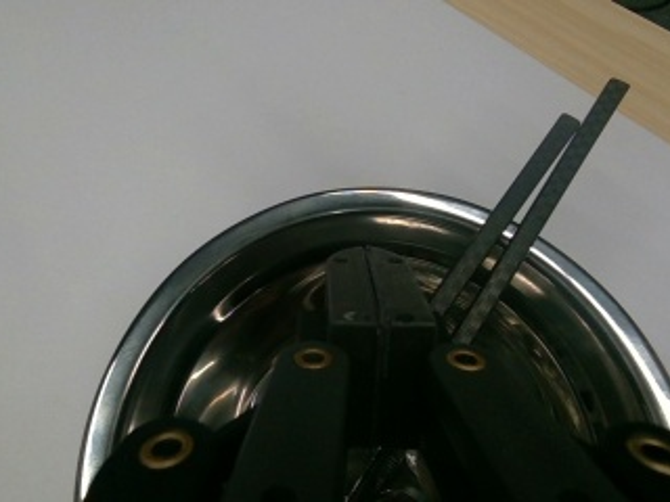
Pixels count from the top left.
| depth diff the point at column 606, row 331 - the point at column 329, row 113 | -3.9 inches |
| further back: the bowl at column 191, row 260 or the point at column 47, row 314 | The point at column 47, row 314 |
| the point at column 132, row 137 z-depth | 8.2 inches |
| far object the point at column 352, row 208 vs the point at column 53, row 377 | The point at column 53, row 377 |
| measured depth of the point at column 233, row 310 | 4.4 inches |
